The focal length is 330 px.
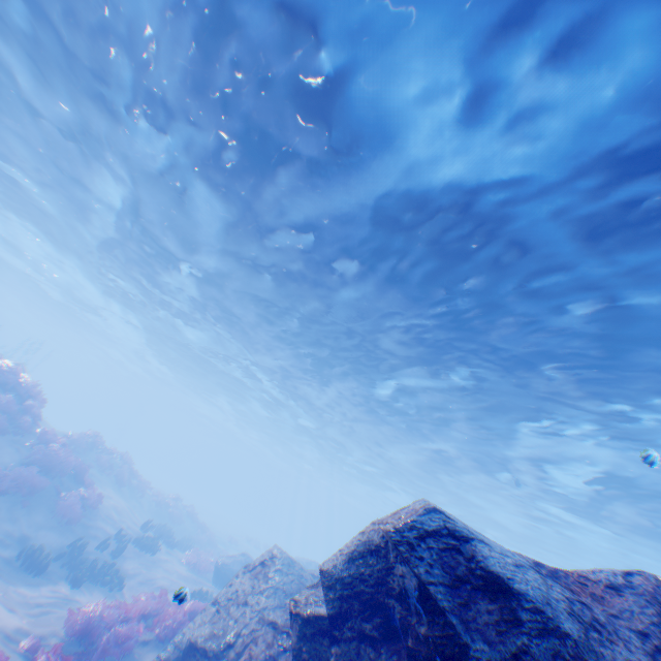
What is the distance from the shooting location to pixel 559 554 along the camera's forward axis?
110 feet

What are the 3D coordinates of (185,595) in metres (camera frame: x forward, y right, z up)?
(4.41, -1.93, -3.53)

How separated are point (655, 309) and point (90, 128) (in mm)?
19855

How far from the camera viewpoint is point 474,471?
2494 cm

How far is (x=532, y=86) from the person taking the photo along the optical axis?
6.39 meters

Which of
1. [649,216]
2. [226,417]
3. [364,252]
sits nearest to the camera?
[649,216]

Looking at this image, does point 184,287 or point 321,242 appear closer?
point 321,242

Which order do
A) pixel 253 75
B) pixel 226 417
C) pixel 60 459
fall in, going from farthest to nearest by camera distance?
pixel 226 417 > pixel 60 459 > pixel 253 75

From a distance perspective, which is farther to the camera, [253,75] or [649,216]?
[253,75]

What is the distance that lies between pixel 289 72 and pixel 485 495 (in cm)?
3223

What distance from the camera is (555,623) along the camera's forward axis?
2918 mm

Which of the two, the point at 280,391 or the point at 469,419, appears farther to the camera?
the point at 280,391

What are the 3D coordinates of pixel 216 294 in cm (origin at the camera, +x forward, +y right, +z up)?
(1980, -684, 213)

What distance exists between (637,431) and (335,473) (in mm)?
46589

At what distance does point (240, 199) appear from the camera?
488 inches

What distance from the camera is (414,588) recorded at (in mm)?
3617

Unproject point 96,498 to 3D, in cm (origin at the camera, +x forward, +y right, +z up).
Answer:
(1630, -1154, -828)

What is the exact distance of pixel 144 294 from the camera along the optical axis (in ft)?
82.8

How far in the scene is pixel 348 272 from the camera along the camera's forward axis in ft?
42.7

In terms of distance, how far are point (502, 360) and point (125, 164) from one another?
685 inches

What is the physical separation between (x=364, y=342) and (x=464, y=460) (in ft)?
45.5

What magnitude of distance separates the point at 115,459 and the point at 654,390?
96.8 feet

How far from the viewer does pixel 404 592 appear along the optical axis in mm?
3783
